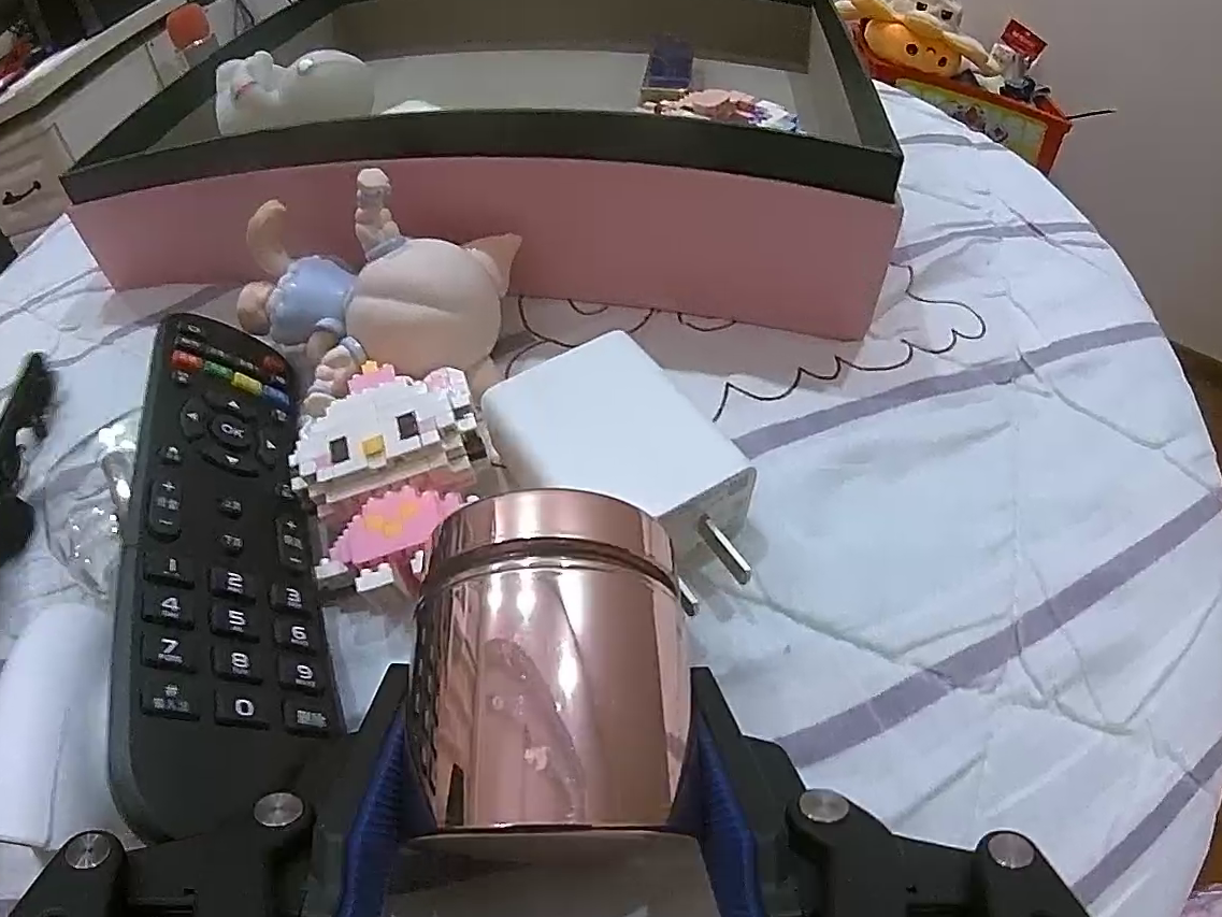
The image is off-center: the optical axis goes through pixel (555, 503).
Question: What are the camera-frame x, y, z coordinates of the brick-built kitty, in cm? The axes are x right, y down, z forward.
Answer: [-3.0, -1.3, 13.2]

Question: Measured from the camera, what are the coordinates of the white charger along x right, y down, z forward? Please use cm.
Answer: [1.6, -1.6, 13.3]

Question: If the camera's axes are x right, y down, z forward, what are the coordinates of the pig doll relative to the camera, in cm?
Answer: [-3.5, -5.3, 15.1]

Question: Give me the signed offset of the black remote from the camera along each of the axes x right, y down, z forward, in cm.
Answer: [-6.1, 0.7, 11.7]

Question: Write the position of the white plush toy relative to the camera as x, y, z, in cm, using the axes x right, y down, z forward.
Answer: [-10.1, -17.4, 21.4]

